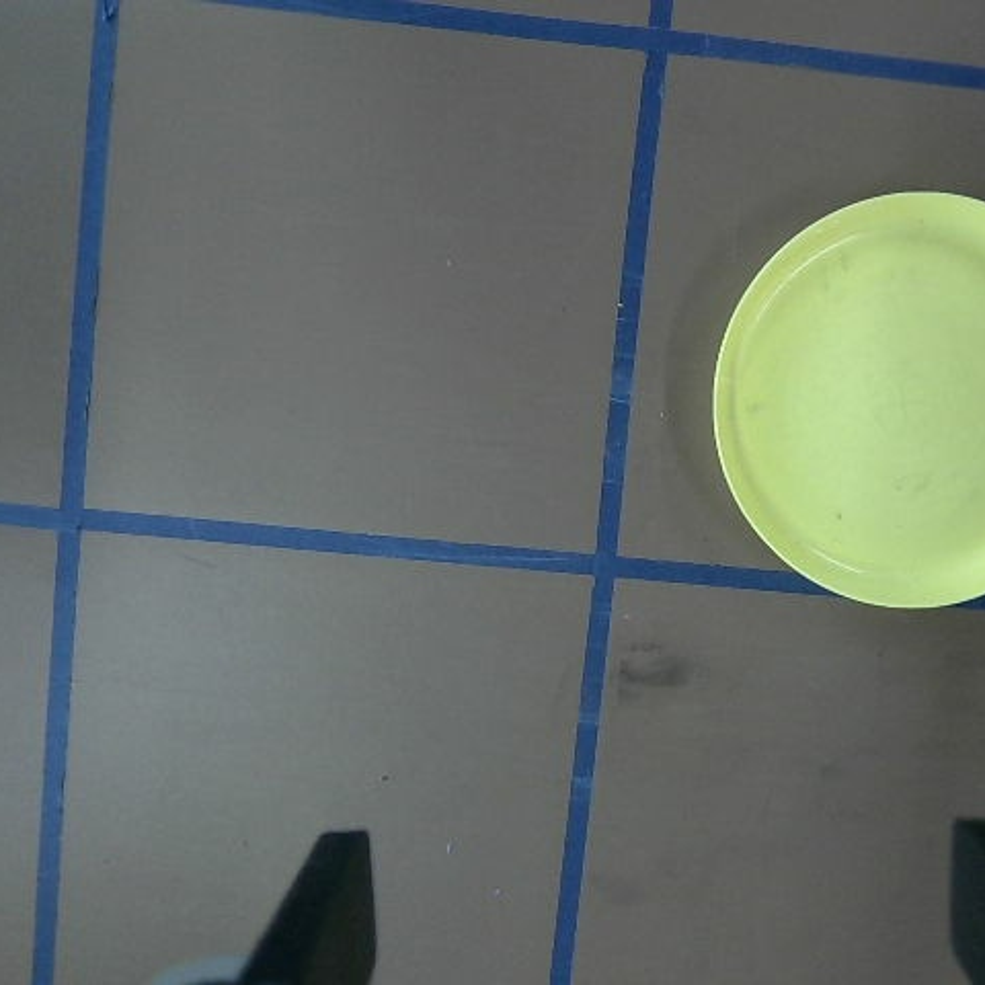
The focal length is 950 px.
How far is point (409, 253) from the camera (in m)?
0.427
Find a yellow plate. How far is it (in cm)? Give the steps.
Pixel: (918, 390)
Edge pixels: (916, 193), (916, 606)
Span in pixels = 606 - 193 = 413 px
Physical span ~ 18.6 cm
Distance from the camera = focal length * physical span / span in pixels = 950 * 18.6 / 413 = 42.8 cm
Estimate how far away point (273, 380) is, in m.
0.429
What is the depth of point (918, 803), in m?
0.458
